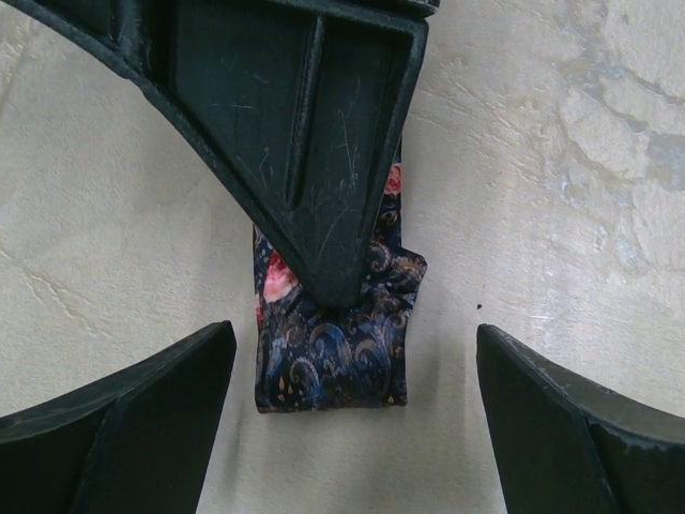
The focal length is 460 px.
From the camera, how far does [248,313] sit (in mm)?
174

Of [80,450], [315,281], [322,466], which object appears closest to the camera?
[80,450]

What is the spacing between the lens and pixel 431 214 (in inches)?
7.01

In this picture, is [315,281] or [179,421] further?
[315,281]

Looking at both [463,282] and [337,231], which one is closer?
[337,231]

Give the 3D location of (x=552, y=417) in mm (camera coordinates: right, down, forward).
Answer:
(39, 30, 84)

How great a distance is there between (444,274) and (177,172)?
0.368ft

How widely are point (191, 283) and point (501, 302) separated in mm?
117

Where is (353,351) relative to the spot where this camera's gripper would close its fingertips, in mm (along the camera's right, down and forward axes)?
(0, 3, -10)

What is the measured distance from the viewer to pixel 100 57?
3.93 inches

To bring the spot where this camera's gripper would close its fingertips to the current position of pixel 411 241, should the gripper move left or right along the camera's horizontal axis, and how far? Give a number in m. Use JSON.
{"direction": "right", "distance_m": 0.023}

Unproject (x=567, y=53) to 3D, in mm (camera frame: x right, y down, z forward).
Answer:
(96, -87, 190)

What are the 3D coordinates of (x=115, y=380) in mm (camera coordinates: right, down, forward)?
(-48, 26, 100)

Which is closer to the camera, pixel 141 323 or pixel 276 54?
pixel 276 54

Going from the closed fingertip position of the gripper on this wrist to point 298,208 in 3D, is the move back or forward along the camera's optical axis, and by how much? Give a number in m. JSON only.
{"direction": "back", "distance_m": 0.024}

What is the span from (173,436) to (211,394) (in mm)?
24

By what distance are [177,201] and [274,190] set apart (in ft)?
0.255

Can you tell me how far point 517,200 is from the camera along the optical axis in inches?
6.98

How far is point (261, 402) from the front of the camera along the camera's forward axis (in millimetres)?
143

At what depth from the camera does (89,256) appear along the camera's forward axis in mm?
182

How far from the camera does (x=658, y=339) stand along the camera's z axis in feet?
0.535

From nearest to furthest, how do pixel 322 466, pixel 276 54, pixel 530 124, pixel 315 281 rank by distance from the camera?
pixel 276 54, pixel 315 281, pixel 322 466, pixel 530 124

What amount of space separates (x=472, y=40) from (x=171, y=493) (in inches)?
7.66

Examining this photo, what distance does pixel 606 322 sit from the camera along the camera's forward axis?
166mm

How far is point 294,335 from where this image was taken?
0.458 ft

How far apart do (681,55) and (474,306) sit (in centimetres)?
14.3

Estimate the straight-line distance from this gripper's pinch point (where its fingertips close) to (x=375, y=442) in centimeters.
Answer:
4.3
